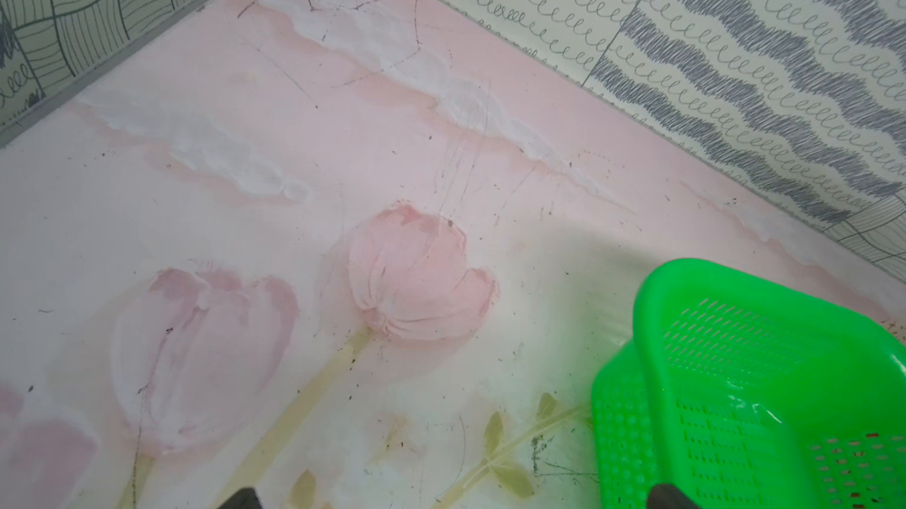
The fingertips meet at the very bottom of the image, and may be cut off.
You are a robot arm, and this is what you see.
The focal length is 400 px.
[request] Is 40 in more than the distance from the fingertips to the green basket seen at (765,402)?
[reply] yep
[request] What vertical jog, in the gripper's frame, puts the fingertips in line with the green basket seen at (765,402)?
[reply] down by 5.9 in
